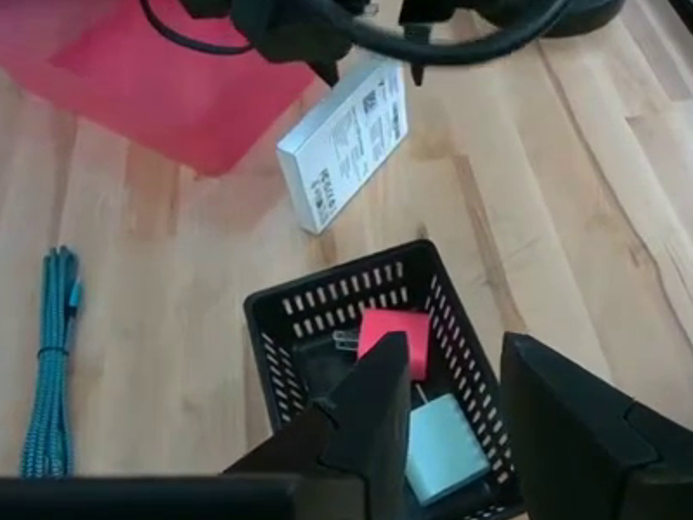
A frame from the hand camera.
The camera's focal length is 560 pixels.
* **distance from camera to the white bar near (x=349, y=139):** 0.38 m
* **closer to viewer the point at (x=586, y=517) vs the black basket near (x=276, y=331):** the point at (x=586, y=517)
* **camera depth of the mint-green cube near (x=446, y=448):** 0.29 m
